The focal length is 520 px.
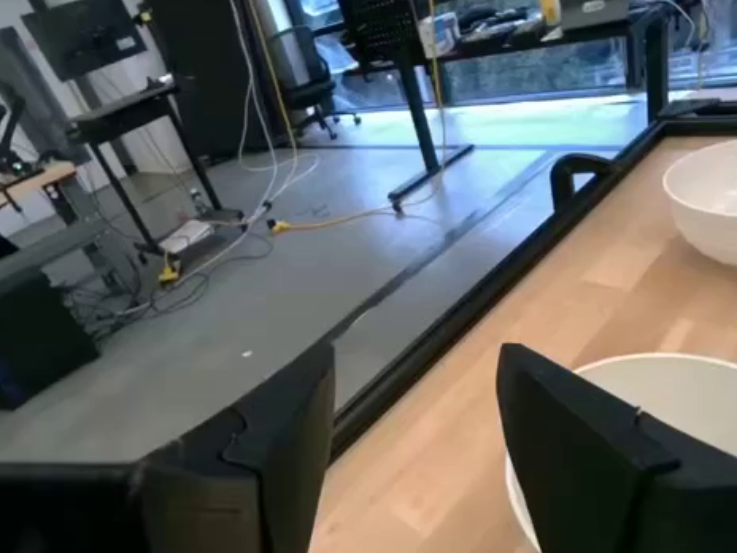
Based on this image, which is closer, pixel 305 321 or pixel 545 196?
pixel 305 321

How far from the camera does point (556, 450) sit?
0.078 m

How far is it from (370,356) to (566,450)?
1925 millimetres

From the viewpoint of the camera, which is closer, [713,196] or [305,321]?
[713,196]

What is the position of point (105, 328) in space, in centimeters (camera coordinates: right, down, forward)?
(-150.6, 29.7, 294.1)

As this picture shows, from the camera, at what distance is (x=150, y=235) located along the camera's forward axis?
134.76 inches

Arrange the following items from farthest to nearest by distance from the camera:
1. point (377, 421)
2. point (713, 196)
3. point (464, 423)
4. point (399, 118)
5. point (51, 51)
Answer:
point (399, 118), point (51, 51), point (713, 196), point (377, 421), point (464, 423)

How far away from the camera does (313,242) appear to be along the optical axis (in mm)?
3064

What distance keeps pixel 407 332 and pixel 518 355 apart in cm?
195.0

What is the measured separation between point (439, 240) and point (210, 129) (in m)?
2.459

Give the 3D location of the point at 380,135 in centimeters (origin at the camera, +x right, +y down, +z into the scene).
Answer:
(10.3, -120.5, 441.4)

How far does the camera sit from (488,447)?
355mm

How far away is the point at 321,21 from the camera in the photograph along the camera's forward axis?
4090 millimetres

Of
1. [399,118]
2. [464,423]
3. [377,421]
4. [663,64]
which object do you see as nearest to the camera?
[464,423]

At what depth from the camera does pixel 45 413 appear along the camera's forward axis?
2.376 metres

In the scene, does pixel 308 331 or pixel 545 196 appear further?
pixel 545 196

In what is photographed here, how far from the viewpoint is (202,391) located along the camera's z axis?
2143 mm

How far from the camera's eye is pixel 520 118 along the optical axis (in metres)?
3.764

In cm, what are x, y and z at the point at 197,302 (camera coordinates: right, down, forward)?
(-95.1, 14.7, 286.9)

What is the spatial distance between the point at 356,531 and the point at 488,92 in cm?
404.8

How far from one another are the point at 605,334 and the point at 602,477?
1.259 ft

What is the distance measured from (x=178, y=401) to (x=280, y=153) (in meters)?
3.169

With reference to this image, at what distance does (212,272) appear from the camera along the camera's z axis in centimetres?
314.5
